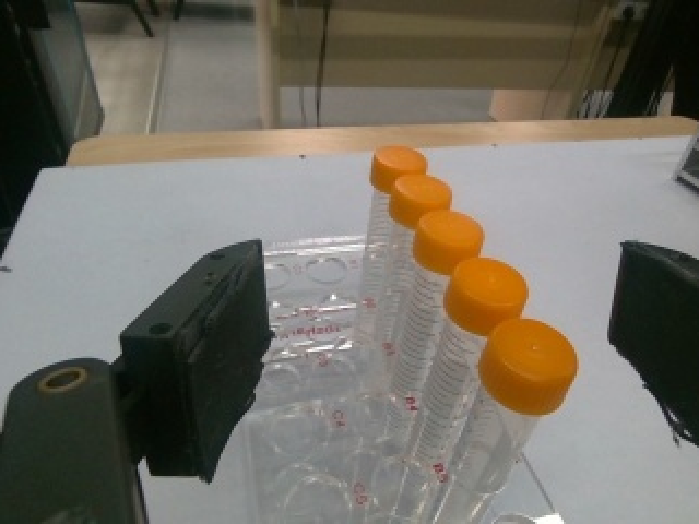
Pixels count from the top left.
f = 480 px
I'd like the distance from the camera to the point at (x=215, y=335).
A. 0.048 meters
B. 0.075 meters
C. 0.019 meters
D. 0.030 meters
B. 0.075 meters
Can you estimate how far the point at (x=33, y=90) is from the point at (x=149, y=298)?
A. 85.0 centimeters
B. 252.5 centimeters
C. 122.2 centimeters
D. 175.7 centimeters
C. 122.2 centimeters
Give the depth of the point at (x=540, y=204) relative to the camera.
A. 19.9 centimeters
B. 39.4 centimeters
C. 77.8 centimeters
B. 39.4 centimeters
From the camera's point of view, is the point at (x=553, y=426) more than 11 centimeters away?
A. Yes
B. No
A. Yes
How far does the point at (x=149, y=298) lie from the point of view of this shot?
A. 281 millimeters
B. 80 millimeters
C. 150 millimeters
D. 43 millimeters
A. 281 millimeters
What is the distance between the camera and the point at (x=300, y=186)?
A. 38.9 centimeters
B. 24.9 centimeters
A. 38.9 centimeters
